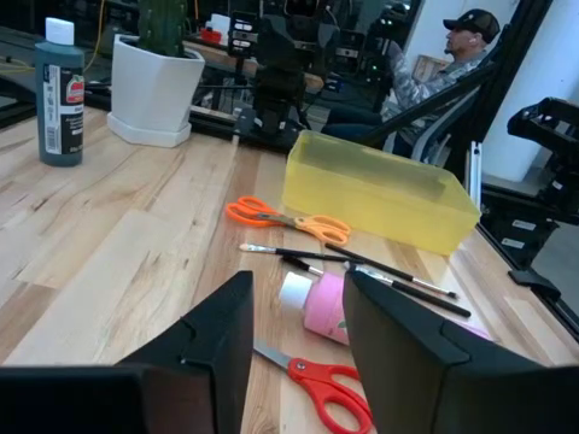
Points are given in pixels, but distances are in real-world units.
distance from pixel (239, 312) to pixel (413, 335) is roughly 3.2 cm
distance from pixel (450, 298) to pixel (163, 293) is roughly 30.5 cm
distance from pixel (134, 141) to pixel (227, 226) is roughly 25.8 cm
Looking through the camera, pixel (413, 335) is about 6.8 cm away.
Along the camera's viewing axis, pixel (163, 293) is 32.2 cm out.
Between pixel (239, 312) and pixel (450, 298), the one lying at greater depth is pixel (450, 298).
